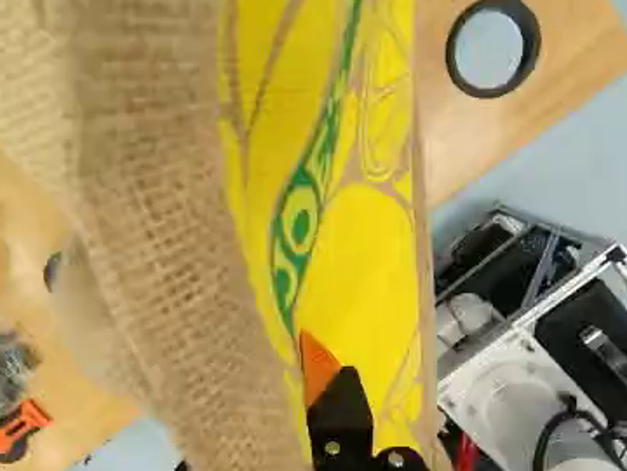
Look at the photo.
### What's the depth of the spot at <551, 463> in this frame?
About 50.8 cm.

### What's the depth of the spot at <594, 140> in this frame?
About 112.2 cm.

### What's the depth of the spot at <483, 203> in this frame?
About 116.4 cm.

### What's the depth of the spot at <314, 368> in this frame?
About 15.9 cm.

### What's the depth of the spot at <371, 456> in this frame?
About 12.6 cm.

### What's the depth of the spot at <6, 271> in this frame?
About 51.4 cm.

